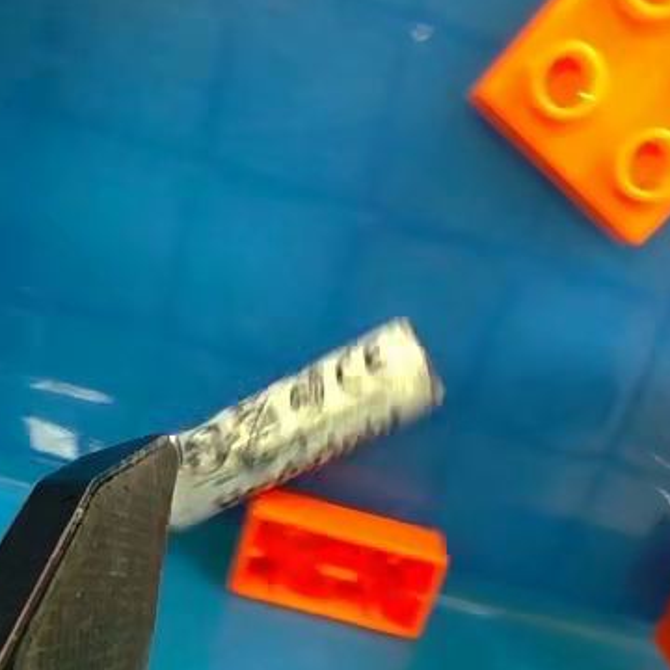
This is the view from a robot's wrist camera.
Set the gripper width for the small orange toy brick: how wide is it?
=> 1.9cm
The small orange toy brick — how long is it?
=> 3.4cm
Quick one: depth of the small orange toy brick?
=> 12.4cm
